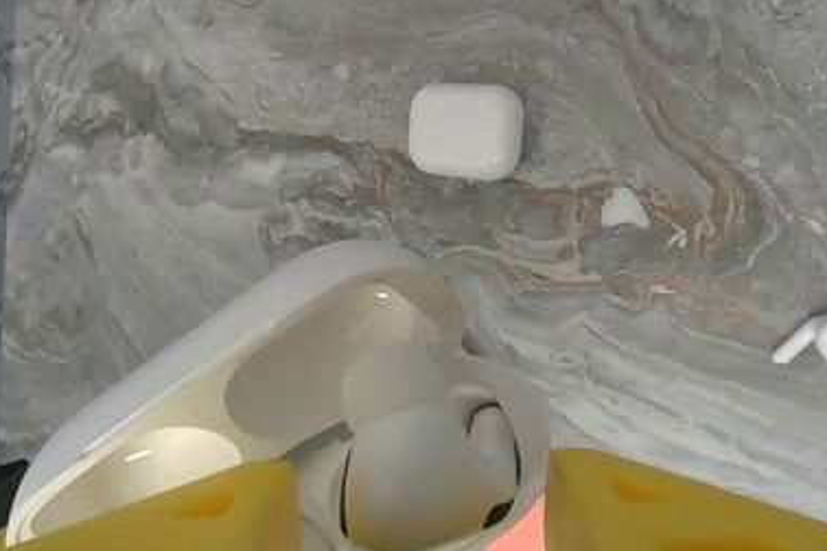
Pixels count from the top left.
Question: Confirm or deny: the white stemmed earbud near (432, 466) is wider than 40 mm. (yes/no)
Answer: no

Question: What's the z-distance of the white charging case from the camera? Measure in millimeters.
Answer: 96 mm

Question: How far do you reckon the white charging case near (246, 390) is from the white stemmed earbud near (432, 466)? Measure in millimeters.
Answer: 22 mm

